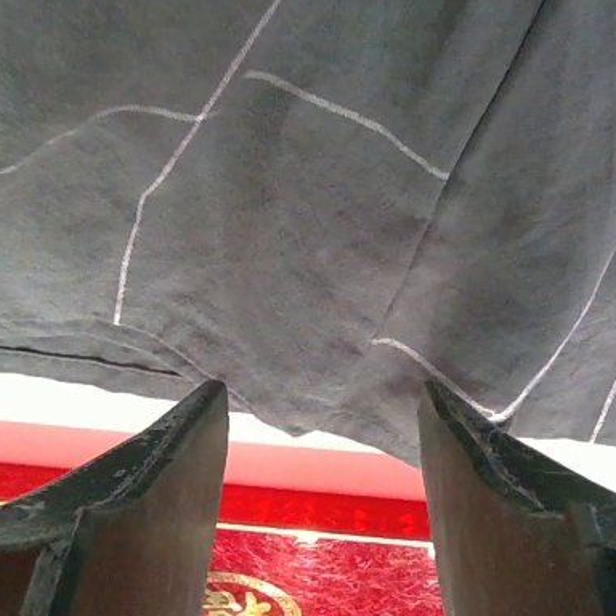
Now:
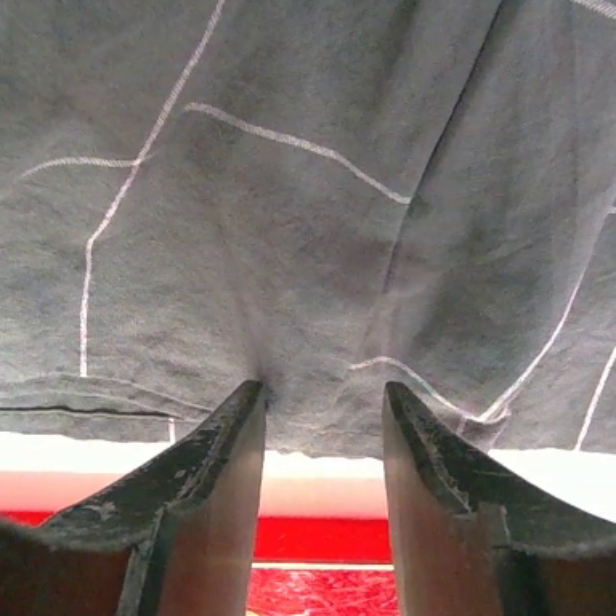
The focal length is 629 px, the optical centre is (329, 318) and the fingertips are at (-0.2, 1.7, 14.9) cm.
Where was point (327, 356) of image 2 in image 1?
[351, 325]
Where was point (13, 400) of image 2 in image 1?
[51, 342]
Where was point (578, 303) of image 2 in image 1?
[603, 292]
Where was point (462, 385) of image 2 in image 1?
[490, 376]
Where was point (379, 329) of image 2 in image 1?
[403, 307]
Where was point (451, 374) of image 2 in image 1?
[478, 365]
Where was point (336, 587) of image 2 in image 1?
[362, 565]
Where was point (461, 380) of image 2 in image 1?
[488, 371]
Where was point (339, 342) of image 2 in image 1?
[364, 311]
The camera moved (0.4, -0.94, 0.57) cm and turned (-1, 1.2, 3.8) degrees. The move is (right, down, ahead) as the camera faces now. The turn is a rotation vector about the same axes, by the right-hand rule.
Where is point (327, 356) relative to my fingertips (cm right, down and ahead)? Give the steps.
Match in image 1: (351, 325)
Lens distortion: small
Without the rotation = (351, 325) rotated by (1, -1.2, -3.8) degrees = (338, 313)
Shift in y = 313 - 356 = -43 px
Pixels from centre = 313 - 318 = -5 px
Depth = (focal length × move down - pixels from centre × move ahead) / shift = (629 × (-0.94) - (-5) × 0.57) / (-43) = (-591.26 - (-2.85)) / (-43) = -588.41 / (-43) = 13.7 cm
Right of the camera = (x - centre x) × depth / focal length = (327 - 329) × 13.7 / 629 = 0.0 cm
Down from the camera = (y - centre y) × depth / focal length = (356 - 318) × 13.7 / 629 = 0.8 cm
Offset = (right, down, depth) - fingertips = (0.0, 0.8, 13.7) - (-0.2, 1.7, 14.9) = (0.2, -0.9, -1.2) cm
Between the fingers? maybe
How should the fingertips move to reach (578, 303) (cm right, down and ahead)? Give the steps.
Match in image 1: (603, 292)
Lens distortion: small
Without the rotation = (603, 292) rotated by (1, -1.2, -3.8) degrees = (585, 264)
Shift in y = 264 - 303 = -39 px
Pixels from centre = 264 - 318 = -54 px
Depth = (focal length × move down - pixels from centre × move ahead) / shift = (629 × (-0.94) - (-54) × 0.57) / (-39) = (-591.26 - (-30.78)) / (-39) = -560.48 / (-39) = 14.4 cm
Right of the camera = (x - centre x) × depth / focal length = (578 - 329) × 14.4 / 629 = 5.7 cm
Down from the camera = (y - centre y) × depth / focal length = (303 - 318) × 14.4 / 629 = -0.3 cm
Offset = (right, down, depth) - fingertips = (5.7, -0.3, 14.4) - (-0.2, 1.7, 14.9) = (5.9, -2.0, -0.5) cm
Between the fingers? no
